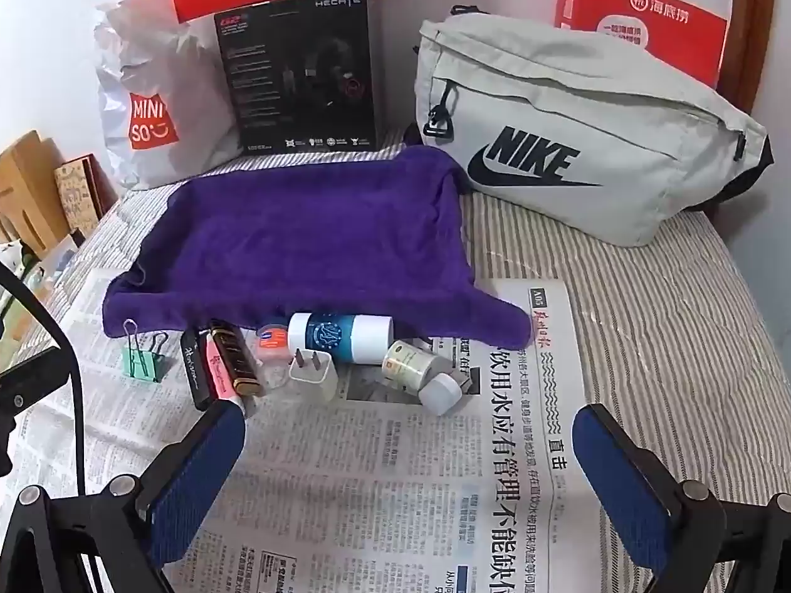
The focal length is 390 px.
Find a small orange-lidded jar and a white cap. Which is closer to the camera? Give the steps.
Small orange-lidded jar: pixel (272, 341), depth ≈ 28.0 cm
White cap: pixel (441, 392), depth ≈ 25.1 cm
Depths: 25.1 < 28.0
Answer: white cap
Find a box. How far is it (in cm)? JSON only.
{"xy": [302, 74], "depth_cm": 43.0}
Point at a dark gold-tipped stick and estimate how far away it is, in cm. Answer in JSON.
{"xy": [236, 363], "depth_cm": 27.3}
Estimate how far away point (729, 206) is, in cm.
46.0
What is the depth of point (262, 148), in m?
0.518
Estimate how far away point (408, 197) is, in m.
0.414
